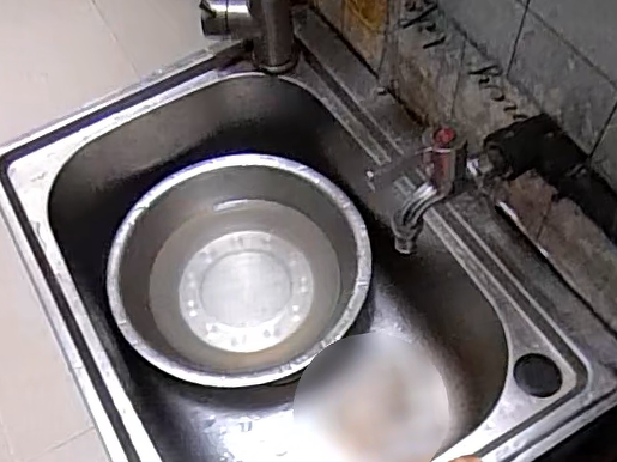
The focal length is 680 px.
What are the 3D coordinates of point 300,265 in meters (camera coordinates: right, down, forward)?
(-0.010, 0.040, 0.787)

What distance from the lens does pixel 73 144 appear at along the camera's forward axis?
2.312 ft

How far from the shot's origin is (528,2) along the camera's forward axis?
1.507ft

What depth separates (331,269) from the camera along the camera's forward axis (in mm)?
779

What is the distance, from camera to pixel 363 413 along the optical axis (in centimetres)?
71.0

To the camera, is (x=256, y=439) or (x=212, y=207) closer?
(x=256, y=439)

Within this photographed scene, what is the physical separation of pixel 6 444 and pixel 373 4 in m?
1.355

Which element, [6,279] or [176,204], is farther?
[6,279]

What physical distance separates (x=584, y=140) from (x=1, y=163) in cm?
53.4

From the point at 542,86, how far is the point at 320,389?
1.295 feet

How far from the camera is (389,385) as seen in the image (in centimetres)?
72.1

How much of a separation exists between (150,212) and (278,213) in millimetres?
148

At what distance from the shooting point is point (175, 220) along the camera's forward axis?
0.795m

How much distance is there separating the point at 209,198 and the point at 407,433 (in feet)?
1.152

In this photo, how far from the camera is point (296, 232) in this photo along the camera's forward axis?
79.7 centimetres

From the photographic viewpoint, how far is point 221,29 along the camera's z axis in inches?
28.21

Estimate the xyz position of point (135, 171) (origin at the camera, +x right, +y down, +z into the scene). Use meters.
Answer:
(-0.201, -0.069, 0.794)

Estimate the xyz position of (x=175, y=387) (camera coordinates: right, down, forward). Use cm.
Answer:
(-14.2, 16.7, 71.6)

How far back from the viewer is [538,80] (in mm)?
493

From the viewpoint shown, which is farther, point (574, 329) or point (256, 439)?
point (256, 439)

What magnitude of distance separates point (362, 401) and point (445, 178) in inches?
13.30

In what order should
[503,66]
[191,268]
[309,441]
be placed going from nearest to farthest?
[503,66] < [309,441] < [191,268]

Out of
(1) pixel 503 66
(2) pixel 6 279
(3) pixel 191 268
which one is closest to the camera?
(1) pixel 503 66
